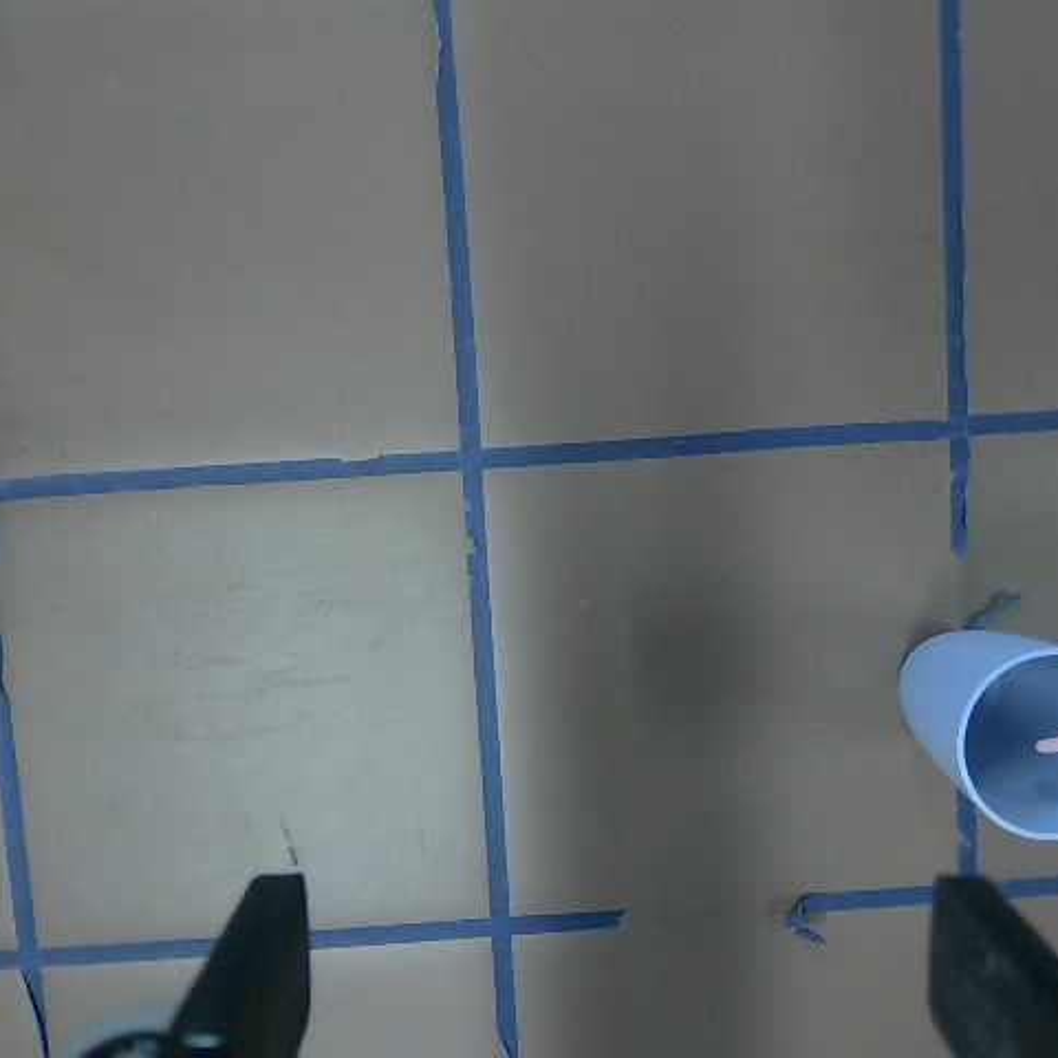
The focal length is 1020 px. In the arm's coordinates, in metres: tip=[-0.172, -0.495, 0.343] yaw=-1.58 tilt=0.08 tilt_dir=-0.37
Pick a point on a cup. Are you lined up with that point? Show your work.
Cup: at (1023, 704)
Where the gripper would land: (544, 619)
Error right in the image ≈ 0.228 m
Error up in the image ≈ -0.043 m
Image right, in the arm's axes = (cos(yaw), sin(yaw)) = (cos(-1.58), sin(-1.58)) = (-0.009, -1.000)
Image up, in the arm's axes = (-sin(yaw), cos(yaw)) = (1.000, -0.009)
Move = error right · image right + error up · image up = 0.228 · (-0.009, -1.000) + (-0.043) · (1.000, -0.009) = (-0.045, -0.228) m
Goal = tip + move = (-0.172, -0.495) + (-0.045, -0.228) = (-0.217, -0.723) m
Distance to move = √((-0.045)² + (-0.228)²) = 0.232 m
Lined up (within 0.02 m)? 0.232 ≥ 0.02, so no
